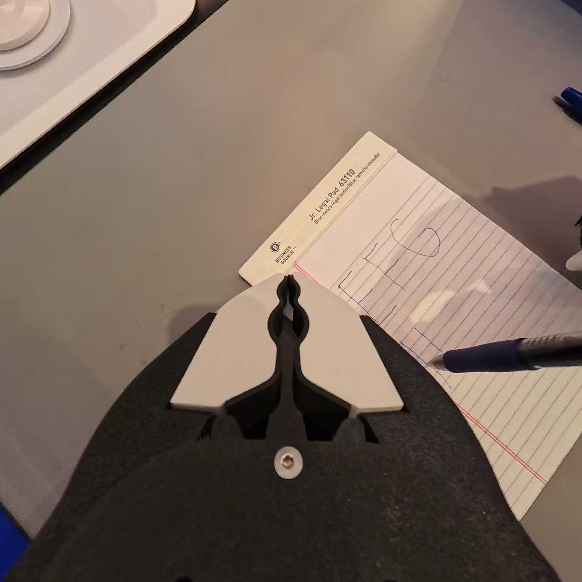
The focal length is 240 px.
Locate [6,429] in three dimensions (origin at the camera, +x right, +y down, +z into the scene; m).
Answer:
(-0.158, 0.077, 0.136)

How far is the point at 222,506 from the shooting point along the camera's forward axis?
43 millimetres

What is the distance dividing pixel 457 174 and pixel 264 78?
14.7 cm

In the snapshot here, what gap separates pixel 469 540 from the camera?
0.133ft

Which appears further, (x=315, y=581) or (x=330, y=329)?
(x=330, y=329)

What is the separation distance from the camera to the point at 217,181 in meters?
0.159

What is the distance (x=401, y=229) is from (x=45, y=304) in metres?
0.222

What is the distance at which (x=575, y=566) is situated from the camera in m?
0.126

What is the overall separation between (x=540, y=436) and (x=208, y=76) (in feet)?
0.996

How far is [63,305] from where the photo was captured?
0.147 m

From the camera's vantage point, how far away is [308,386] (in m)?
0.069

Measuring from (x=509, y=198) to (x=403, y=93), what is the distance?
100 millimetres

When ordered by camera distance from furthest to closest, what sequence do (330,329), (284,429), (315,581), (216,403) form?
1. (284,429)
2. (330,329)
3. (216,403)
4. (315,581)

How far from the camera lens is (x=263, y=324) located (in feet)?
0.298

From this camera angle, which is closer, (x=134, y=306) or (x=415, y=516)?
(x=415, y=516)

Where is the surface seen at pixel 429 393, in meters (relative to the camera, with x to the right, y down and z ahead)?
(0.039, 0.028, 0.068)

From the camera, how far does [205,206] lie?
156 mm

